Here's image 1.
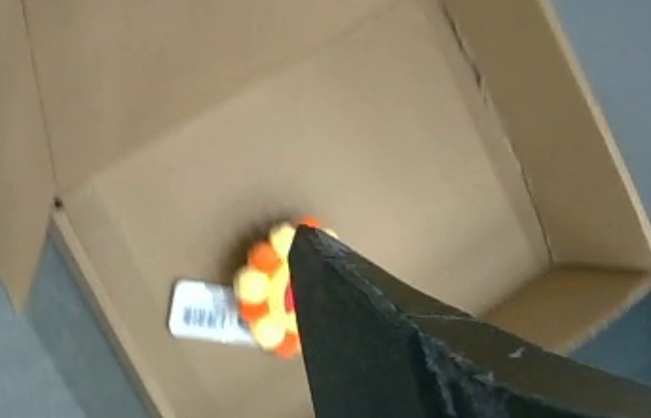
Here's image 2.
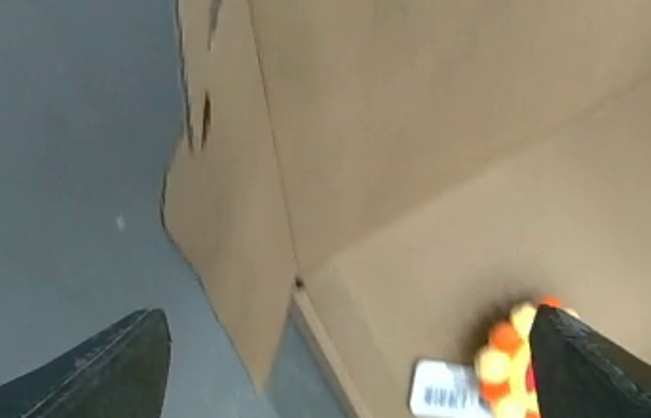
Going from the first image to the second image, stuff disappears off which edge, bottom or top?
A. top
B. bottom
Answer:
B
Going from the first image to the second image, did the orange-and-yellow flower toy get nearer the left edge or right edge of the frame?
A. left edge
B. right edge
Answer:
B
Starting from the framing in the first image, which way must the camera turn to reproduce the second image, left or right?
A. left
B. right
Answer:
A
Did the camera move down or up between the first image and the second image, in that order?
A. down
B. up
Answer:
B
